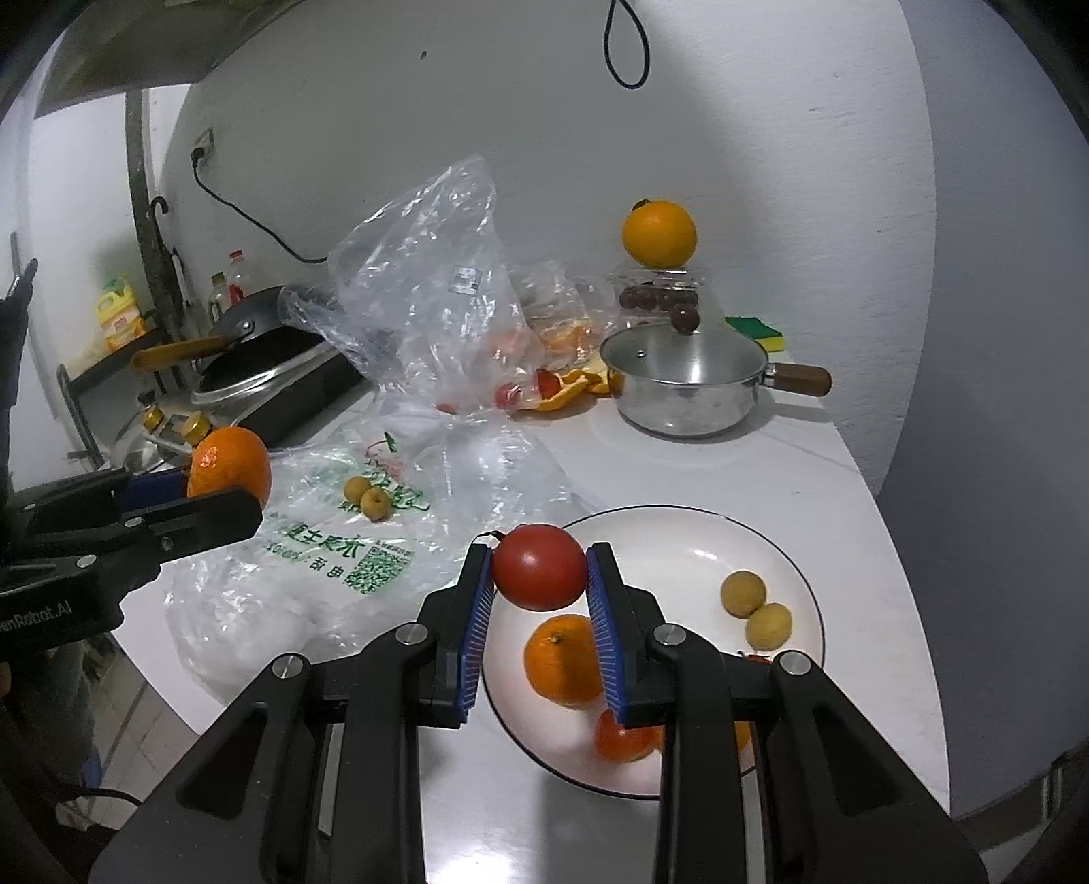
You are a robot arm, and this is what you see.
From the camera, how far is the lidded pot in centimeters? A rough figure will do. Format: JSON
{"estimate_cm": 33}
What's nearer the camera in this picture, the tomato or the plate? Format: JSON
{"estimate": "tomato"}
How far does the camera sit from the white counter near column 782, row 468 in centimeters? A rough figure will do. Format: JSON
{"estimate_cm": 32}
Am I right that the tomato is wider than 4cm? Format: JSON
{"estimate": false}
